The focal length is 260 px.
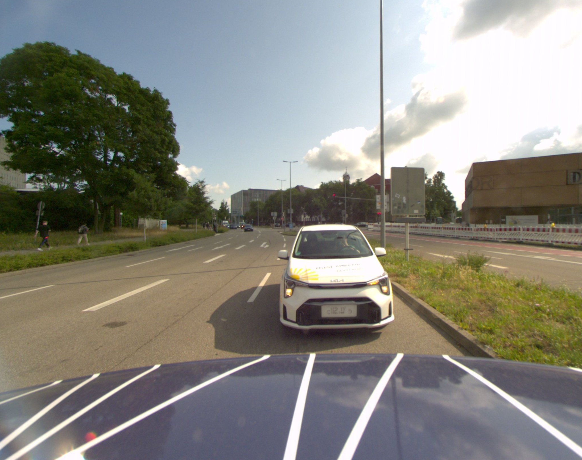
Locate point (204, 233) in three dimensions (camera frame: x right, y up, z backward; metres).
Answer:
(-10.18, -0.37, -32.09)

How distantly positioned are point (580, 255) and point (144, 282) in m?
17.6

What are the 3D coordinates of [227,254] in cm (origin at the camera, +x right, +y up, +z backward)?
(-350, -138, -1524)

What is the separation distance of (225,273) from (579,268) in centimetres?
1197

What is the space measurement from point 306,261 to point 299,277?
161 cm

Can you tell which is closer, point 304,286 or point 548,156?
point 304,286

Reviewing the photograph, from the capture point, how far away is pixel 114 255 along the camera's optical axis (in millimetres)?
15216

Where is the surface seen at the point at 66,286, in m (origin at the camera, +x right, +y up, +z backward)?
(-6.65, -1.69, -8.42)

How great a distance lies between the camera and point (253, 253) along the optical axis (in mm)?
15159

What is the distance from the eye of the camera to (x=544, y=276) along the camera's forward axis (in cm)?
723

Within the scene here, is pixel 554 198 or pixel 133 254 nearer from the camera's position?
pixel 133 254

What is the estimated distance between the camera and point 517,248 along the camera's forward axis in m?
13.9

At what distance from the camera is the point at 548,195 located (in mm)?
22172

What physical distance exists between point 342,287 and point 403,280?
370 centimetres

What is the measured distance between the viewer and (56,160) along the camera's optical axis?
107 feet

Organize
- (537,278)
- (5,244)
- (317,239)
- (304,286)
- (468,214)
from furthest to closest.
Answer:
(468,214) → (5,244) → (537,278) → (317,239) → (304,286)

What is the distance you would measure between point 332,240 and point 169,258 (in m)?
12.3

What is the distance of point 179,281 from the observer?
331 inches

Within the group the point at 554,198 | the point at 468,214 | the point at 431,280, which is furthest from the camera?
the point at 468,214

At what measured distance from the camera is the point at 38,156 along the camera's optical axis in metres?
23.0

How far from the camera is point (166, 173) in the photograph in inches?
1185

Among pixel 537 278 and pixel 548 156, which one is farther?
pixel 548 156

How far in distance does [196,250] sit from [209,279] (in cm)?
1035
